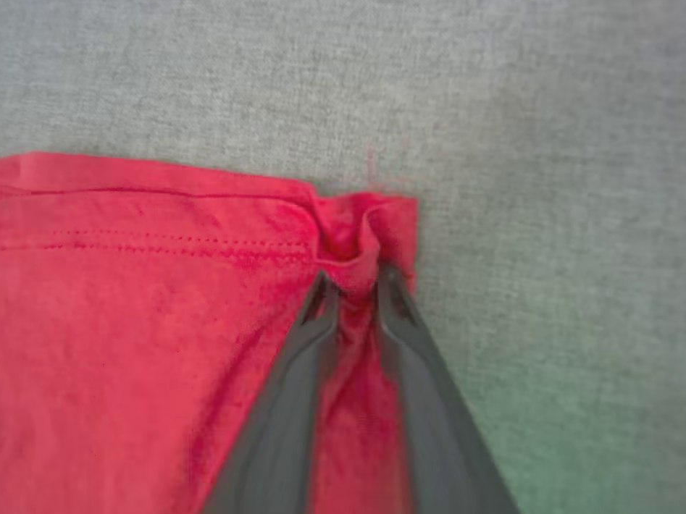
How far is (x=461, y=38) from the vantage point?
0.100m

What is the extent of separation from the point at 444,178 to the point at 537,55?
42 millimetres

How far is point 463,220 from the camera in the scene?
10.1 cm

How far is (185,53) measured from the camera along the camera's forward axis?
0.121 m

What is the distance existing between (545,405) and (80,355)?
139 mm

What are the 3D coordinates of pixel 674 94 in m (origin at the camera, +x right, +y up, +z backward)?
(0.087, 0.043, -0.086)

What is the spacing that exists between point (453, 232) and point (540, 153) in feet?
0.104

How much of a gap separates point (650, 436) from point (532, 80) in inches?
3.95

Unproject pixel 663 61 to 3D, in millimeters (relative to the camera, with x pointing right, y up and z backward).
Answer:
(85, 52, -86)

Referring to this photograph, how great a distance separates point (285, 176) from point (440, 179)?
49 mm

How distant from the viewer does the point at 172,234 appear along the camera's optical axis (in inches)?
4.76

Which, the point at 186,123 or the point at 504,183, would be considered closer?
the point at 504,183

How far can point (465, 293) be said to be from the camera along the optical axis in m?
0.100

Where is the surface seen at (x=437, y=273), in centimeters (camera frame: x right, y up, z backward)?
(2.8, -0.5, -10.4)

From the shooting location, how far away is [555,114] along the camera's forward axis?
0.093m

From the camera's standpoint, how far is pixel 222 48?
0.118 meters

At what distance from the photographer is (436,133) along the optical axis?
103 millimetres

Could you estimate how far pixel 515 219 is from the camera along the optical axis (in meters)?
0.097

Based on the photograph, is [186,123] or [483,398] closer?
[483,398]

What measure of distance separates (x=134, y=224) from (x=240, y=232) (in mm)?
36
